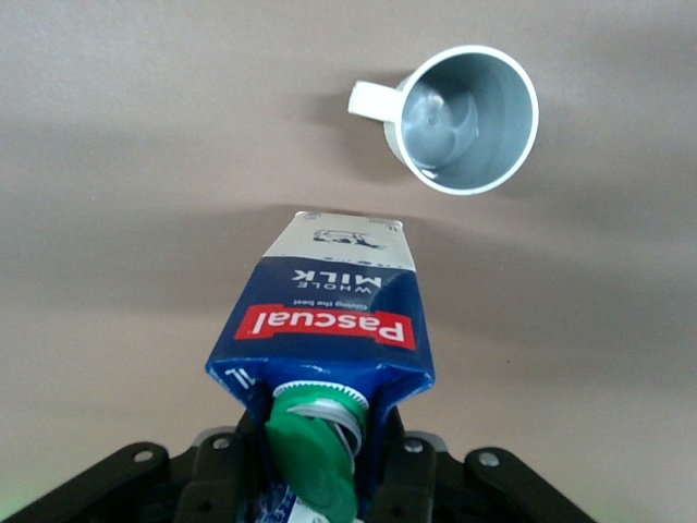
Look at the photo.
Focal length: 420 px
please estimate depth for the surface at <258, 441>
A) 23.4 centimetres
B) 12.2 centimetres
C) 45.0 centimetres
B
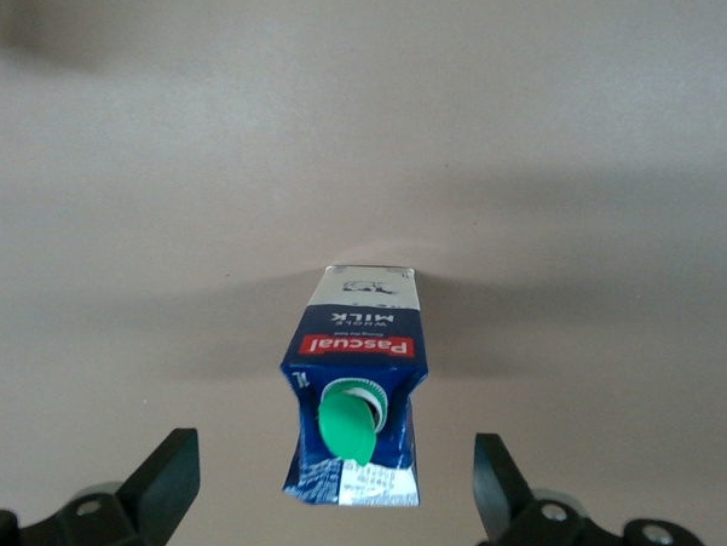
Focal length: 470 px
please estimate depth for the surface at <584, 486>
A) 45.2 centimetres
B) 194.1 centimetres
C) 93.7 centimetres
A
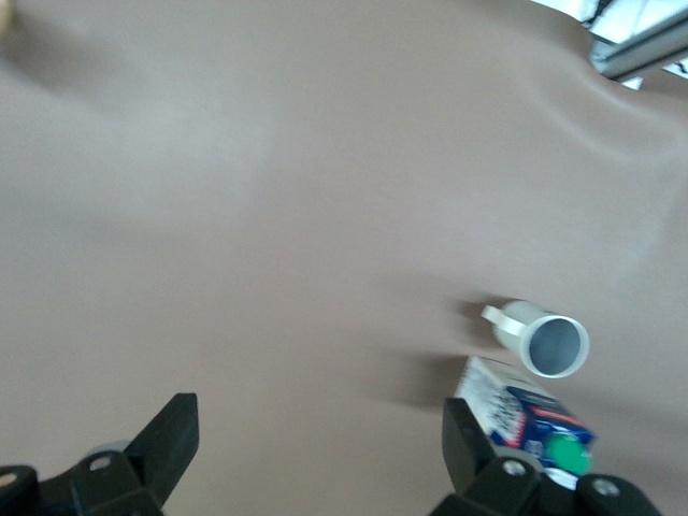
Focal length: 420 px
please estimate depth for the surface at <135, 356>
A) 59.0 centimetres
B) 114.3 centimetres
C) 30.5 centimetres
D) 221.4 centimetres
A
